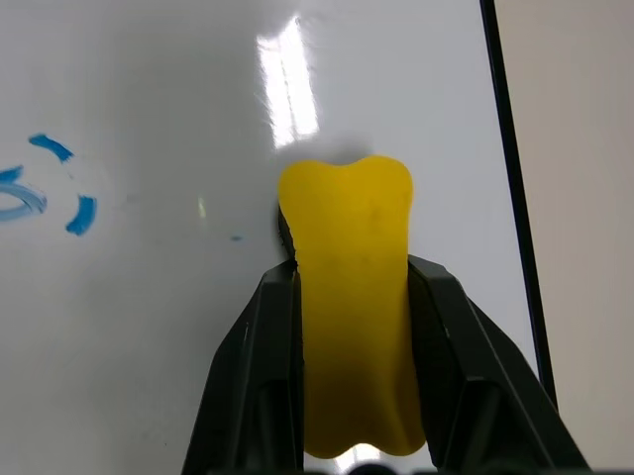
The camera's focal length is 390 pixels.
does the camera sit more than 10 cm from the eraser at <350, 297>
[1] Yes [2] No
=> [2] No
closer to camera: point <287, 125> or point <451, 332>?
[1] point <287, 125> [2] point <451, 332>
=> [2] point <451, 332>
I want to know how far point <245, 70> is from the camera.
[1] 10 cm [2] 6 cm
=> [1] 10 cm
